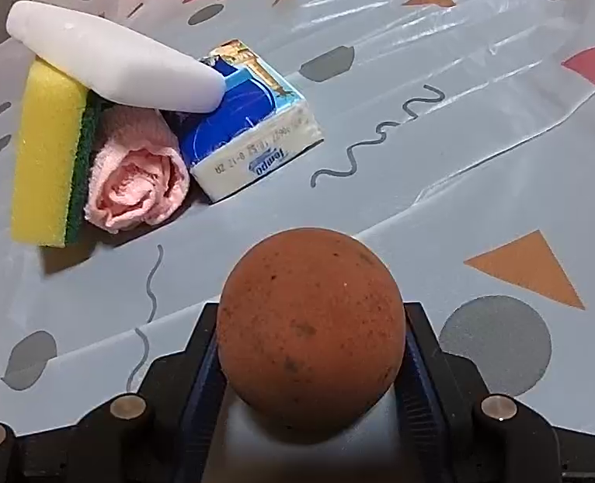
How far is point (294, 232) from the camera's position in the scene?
10.8cm

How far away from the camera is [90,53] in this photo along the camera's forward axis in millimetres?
143

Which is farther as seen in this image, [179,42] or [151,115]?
[179,42]

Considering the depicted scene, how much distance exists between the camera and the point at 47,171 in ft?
0.540

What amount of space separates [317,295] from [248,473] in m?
0.059

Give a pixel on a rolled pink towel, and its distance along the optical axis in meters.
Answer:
(137,181), 0.177 meters

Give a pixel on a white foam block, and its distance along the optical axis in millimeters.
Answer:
(118, 64), 140 millimeters

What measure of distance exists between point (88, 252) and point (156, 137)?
0.205 feet

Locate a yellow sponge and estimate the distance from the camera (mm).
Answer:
(48,165), 164 mm

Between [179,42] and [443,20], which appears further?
[179,42]

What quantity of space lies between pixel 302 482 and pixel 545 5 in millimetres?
232

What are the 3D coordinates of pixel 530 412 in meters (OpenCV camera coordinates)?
(0.042, 0.032, 0.076)

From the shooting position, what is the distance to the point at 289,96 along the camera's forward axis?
0.179m

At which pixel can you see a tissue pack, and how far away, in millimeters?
[258, 134], 177 millimeters

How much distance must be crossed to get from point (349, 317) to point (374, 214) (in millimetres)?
74

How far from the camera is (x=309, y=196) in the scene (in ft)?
0.569

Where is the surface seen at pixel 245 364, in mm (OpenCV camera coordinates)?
(-10, 25, 92)

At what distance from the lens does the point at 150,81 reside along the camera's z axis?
0.487 ft

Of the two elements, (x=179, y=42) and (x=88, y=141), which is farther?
(x=179, y=42)

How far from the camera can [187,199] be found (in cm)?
19.6

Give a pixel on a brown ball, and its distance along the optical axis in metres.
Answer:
(310, 336), 0.088 metres

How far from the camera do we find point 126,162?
0.173 metres
